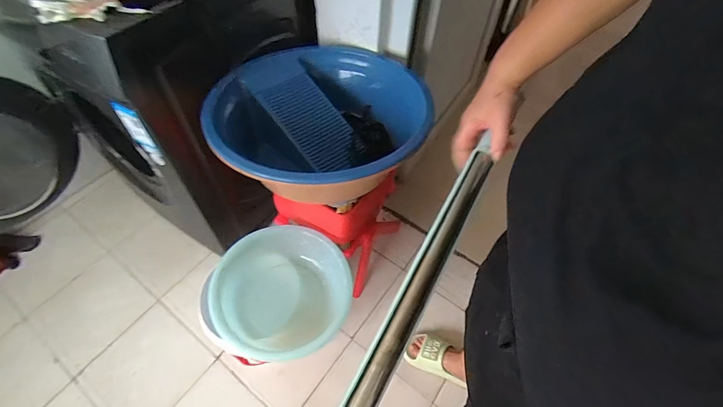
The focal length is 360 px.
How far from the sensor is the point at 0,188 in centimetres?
107.4

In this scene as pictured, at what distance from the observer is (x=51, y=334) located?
1.199 meters

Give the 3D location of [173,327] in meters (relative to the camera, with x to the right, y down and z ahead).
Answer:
(-0.644, 0.425, 1.227)

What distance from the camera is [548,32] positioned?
408 millimetres

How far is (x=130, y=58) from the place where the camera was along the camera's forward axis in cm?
74.9

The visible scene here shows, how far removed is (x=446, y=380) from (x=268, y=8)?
46.10 inches

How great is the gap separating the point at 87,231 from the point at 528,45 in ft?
5.278

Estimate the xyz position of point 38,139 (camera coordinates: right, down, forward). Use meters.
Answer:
(-0.961, -0.189, 1.065)

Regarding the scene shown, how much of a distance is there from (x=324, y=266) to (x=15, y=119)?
964 mm

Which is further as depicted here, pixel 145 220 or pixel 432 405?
pixel 145 220

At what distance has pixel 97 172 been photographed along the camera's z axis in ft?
4.799

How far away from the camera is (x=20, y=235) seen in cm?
136.6

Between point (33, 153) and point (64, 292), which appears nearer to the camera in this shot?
point (33, 153)

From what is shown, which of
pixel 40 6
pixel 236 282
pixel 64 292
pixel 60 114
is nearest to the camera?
pixel 40 6

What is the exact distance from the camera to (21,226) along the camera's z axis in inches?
53.86

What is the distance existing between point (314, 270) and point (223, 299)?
23.3 centimetres

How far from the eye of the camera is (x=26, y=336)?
119.7cm

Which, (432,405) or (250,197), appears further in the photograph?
(250,197)

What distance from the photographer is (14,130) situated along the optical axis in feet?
3.340

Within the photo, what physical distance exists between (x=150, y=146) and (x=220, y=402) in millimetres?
757

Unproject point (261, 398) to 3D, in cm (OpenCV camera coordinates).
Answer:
(-30.0, 58.1, 106.9)

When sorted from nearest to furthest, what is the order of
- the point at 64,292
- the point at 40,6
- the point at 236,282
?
1. the point at 40,6
2. the point at 236,282
3. the point at 64,292

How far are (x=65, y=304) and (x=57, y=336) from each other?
0.366ft
